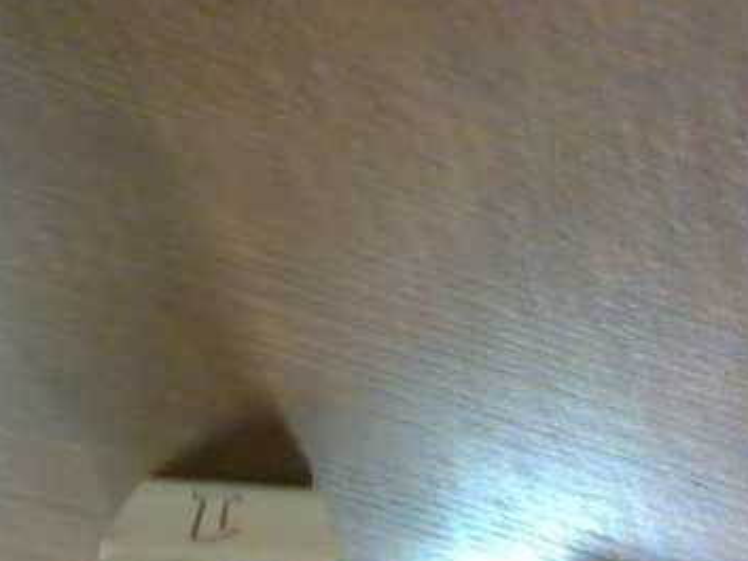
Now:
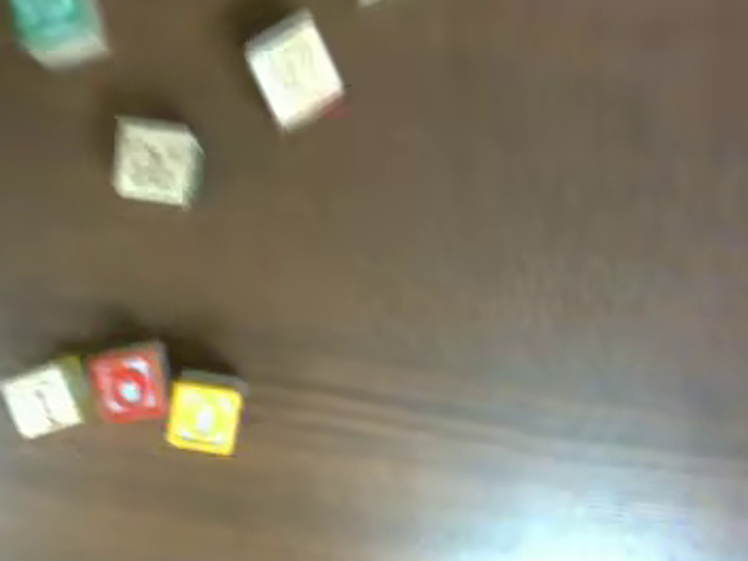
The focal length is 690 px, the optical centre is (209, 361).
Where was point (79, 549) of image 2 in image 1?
out of view
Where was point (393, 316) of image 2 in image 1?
out of view
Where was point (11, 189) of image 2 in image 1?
[590, 202]
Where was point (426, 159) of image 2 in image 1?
out of view
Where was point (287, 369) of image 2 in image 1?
out of view
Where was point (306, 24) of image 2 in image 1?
out of view
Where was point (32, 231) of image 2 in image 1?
[589, 347]
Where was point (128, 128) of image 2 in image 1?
out of view
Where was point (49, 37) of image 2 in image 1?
out of view
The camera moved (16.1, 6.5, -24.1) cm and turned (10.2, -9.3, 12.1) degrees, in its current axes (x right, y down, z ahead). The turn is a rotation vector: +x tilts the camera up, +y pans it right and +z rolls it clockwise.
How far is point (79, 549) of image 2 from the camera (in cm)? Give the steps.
Match in image 1: out of view, so can't triangulate
Depth by eye ≈ 36.8 cm
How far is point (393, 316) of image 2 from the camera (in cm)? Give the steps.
Match in image 1: out of view, so can't triangulate
Depth by eye ≈ 32.2 cm
